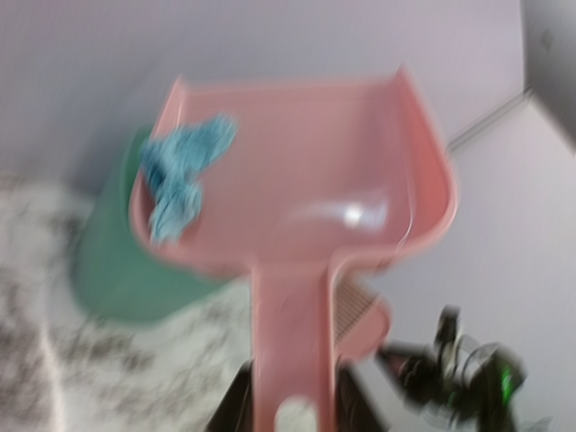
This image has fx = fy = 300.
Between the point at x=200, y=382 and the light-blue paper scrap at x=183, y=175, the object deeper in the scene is the point at x=200, y=382.
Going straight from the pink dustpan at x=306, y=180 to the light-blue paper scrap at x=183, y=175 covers 6.0cm.
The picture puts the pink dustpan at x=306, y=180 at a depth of 15.0cm.
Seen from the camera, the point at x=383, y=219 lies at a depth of 14.0cm.
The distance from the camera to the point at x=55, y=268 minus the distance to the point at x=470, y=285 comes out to -33.0cm.
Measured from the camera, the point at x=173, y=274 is 31.5cm away.
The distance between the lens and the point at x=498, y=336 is 63.9cm.
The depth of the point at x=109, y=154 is 48.0cm.
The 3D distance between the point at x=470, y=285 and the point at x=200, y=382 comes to 70.4cm.
